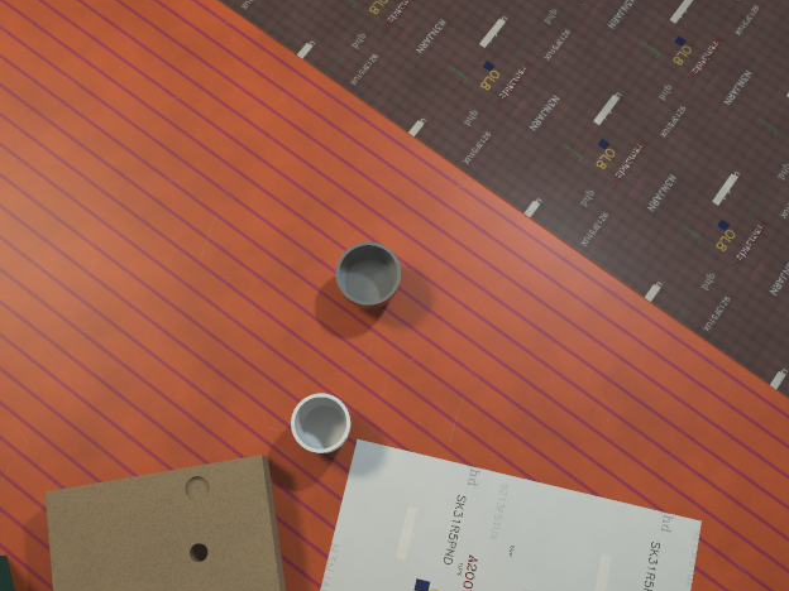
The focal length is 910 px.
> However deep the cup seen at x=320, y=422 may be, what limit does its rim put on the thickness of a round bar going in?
~0.042 metres
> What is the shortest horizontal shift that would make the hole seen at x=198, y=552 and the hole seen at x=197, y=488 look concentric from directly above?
~0.050 metres
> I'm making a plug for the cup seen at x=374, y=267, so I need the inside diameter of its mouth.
~0.049 metres
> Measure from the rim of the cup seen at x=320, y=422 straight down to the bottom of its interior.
~0.039 metres
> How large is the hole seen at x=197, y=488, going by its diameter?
~0.019 metres
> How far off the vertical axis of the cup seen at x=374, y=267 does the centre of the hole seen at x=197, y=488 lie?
~0.224 metres
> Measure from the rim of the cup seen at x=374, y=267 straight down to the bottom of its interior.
~0.032 metres
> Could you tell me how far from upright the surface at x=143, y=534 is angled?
~90°
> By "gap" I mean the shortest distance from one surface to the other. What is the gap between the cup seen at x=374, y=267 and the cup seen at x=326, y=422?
~0.080 metres
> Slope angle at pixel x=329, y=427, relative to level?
~0°
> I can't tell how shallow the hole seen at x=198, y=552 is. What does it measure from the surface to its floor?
~0.019 metres
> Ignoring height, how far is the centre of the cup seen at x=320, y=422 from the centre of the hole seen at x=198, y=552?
~0.139 metres
